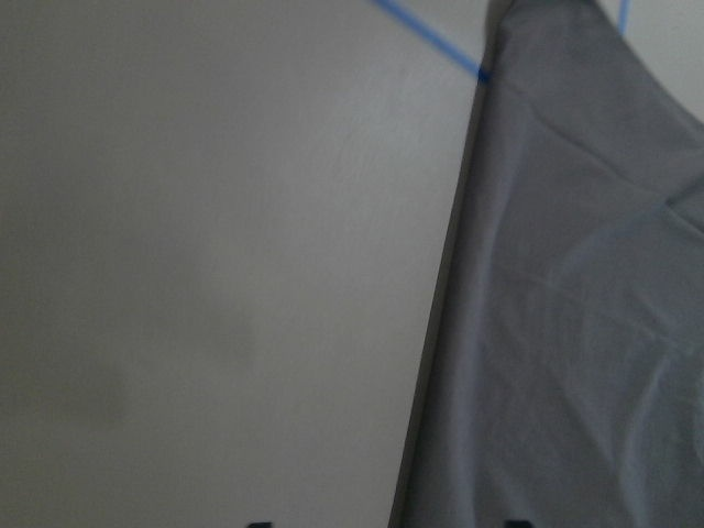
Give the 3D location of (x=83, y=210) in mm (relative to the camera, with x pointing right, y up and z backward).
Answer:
(-107, 22, -203)

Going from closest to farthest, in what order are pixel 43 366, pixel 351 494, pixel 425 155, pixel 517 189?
1. pixel 43 366
2. pixel 351 494
3. pixel 425 155
4. pixel 517 189

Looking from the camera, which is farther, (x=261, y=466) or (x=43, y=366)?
(x=261, y=466)

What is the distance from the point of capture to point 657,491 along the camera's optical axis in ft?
1.221

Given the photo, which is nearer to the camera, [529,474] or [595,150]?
[529,474]

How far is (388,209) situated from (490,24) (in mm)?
156

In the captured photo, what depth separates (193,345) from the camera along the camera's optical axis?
21.9 cm

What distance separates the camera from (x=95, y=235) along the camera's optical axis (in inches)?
8.06

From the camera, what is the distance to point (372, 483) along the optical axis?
25.5 centimetres

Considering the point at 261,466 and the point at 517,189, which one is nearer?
the point at 261,466

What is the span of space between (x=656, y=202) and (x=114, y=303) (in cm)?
40.0

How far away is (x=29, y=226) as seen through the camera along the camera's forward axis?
19.4cm

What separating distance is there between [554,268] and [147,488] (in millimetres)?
269

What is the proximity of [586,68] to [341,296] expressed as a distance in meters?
0.272

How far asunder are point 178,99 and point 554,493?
31.0 centimetres

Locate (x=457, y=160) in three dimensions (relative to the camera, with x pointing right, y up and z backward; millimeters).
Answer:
(62, 64, -305)

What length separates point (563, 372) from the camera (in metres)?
0.334

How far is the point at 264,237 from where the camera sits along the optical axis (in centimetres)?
24.0

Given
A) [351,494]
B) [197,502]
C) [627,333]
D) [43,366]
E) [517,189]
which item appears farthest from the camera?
[627,333]

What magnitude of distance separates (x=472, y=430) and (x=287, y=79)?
21.4 centimetres

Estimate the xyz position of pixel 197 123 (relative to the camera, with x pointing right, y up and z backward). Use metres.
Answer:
(-0.070, 0.064, -0.230)

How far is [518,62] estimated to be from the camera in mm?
344

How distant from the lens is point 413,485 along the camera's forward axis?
26.6 centimetres
